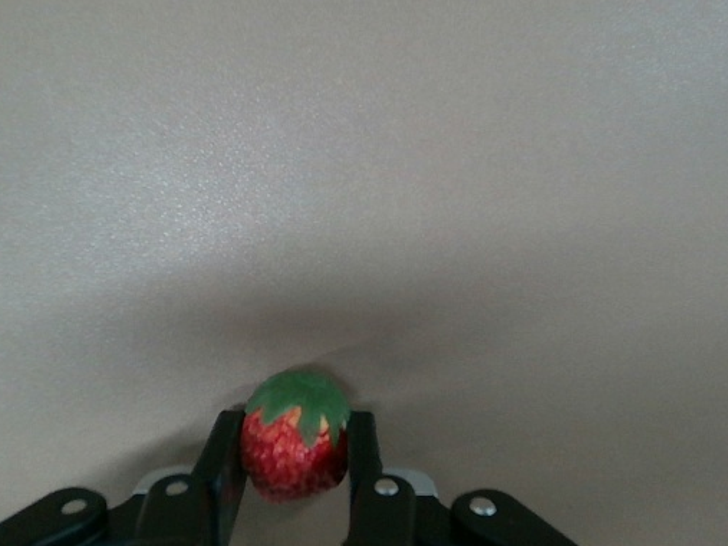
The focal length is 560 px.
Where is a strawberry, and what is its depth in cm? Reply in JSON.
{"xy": [293, 437], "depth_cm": 13.7}
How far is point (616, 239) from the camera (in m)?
0.175
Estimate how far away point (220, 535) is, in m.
0.127
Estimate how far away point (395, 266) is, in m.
0.168
